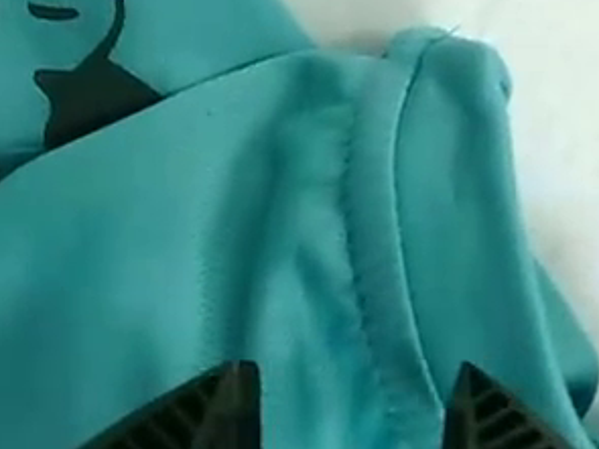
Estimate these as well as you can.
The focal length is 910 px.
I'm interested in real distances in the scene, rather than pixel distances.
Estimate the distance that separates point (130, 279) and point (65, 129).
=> Straight line: 35 mm.
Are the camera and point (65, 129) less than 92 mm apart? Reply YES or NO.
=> NO
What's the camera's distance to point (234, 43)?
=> 175 mm from the camera.
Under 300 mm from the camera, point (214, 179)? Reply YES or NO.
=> YES
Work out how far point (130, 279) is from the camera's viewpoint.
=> Looks like 162 mm.
